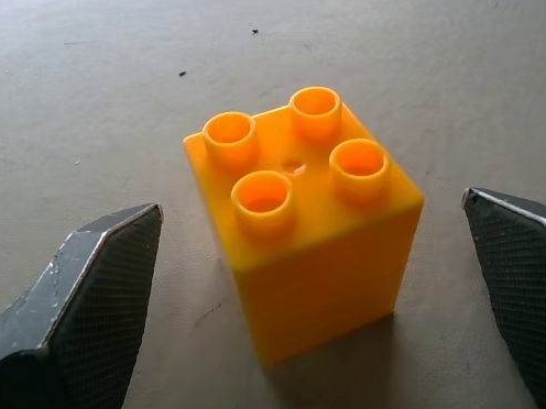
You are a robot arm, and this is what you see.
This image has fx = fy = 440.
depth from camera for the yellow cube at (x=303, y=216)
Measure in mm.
75 millimetres.
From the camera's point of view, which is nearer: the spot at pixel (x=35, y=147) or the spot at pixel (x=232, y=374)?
The spot at pixel (x=232, y=374).
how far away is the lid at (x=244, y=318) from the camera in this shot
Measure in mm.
Can't see any lid.
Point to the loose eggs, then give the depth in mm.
No loose eggs visible.
